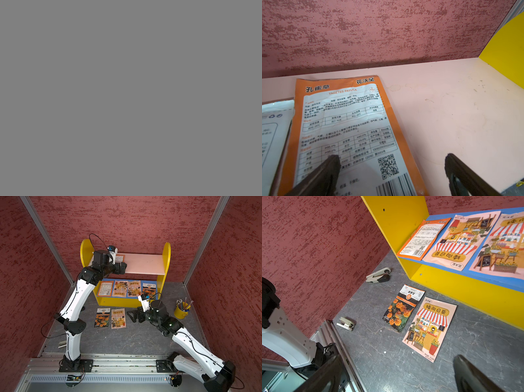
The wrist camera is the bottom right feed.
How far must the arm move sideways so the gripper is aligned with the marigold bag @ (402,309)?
About 1.0 inches to the right, I think.
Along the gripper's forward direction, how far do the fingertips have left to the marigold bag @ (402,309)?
Looks like 13.0 inches.
